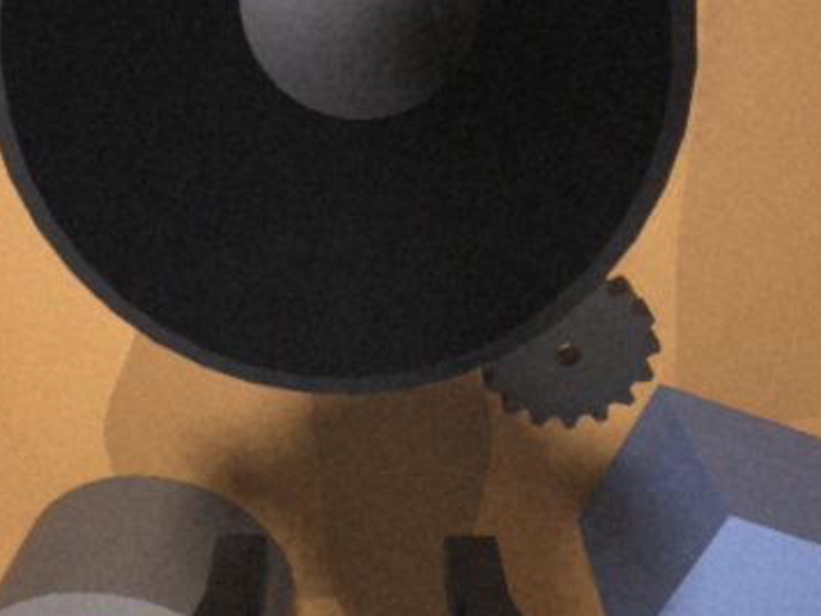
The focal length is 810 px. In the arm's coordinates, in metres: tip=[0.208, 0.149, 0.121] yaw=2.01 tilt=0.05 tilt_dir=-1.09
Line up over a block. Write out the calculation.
Block: at (743, 541)
Spot straight below the gripper: (370, 327)
Gap right in the image ~ 0.088 m
Gap up in the image ~ -0.024 m
Image right, in the arm's axes = (cos(yaw), sin(yaw)) = (cos(2.01), sin(2.01)) = (-0.425, 0.905)
Image up, in the arm's axes = (-sin(yaw), cos(yaw)) = (-0.905, -0.425)
Move = gap right * image right + gap up * image up = 0.088 * (-0.425, 0.905) + (-0.024) * (-0.905, -0.425) = (-0.016, 0.090) m
Goal = tip + move = (0.208, 0.149) + (-0.016, 0.090) = (0.192, 0.239) m
Length of the move = sqrt((-0.016)**2 + 0.090**2) = 0.091 m
Lined up already (within 0.02 m)? 0.091 >= 0.02, so no
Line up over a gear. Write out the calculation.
Gear: at (582, 364)
Spot straight below the gripper: (370, 327)
Gap right in the image ~ 0.059 m
Gap up in the image ~ -0.004 m
Image right, in the arm's axes = (cos(yaw), sin(yaw)) = (cos(2.01), sin(2.01)) = (-0.425, 0.905)
Image up, in the arm's axes = (-sin(yaw), cos(yaw)) = (-0.905, -0.425)
Move = gap right * image right + gap up * image up = 0.059 * (-0.425, 0.905) + (-0.004) * (-0.905, -0.425) = (-0.021, 0.055) m
Goal = tip + move = (0.208, 0.149) + (-0.021, 0.055) = (0.187, 0.204) m
Length of the move = sqrt((-0.021)**2 + 0.055**2) = 0.059 m
Lined up already (within 0.02 m)? 0.059 >= 0.02, so no
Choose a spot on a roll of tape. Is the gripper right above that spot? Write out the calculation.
Roll of tape: at (120, 571)
Spot straight below the gripper: (370, 327)
Gap right in the image ~ -0.068 m
Gap up in the image ~ -0.056 m
Image right, in the arm's axes = (cos(yaw), sin(yaw)) = (cos(2.01), sin(2.01)) = (-0.425, 0.905)
Image up, in the arm's axes = (-sin(yaw), cos(yaw)) = (-0.905, -0.425)
Move = gap right * image right + gap up * image up = -0.068 * (-0.425, 0.905) + (-0.056) * (-0.905, -0.425) = (0.080, -0.038) m
Goal = tip + move = (0.208, 0.149) + (0.080, -0.038) = (0.288, 0.111) m
Length of the move = sqrt(0.080**2 + (-0.038)**2) = 0.089 m
Lined up (within 0.02 m)? 0.089 >= 0.02, so no
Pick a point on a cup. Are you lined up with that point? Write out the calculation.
Cup: at (339, 83)
Spot straight below the gripper: (370, 327)
Gap right in the image ~ -0.007 m
Gap up in the image ~ 0.072 m
Image right, in the arm's axes = (cos(yaw), sin(yaw)) = (cos(2.01), sin(2.01)) = (-0.425, 0.905)
Image up, in the arm's axes = (-sin(yaw), cos(yaw)) = (-0.905, -0.425)
Move = gap right * image right + gap up * image up = -0.007 * (-0.425, 0.905) + 0.072 * (-0.905, -0.425) = (-0.062, -0.037) m
Goal = tip + move = (0.208, 0.149) + (-0.062, -0.037) = (0.146, 0.112) m
Length of the move = sqrt((-0.062)**2 + (-0.037)**2) = 0.072 m
Lined up (within 0.02 m)? 0.072 >= 0.02, so no
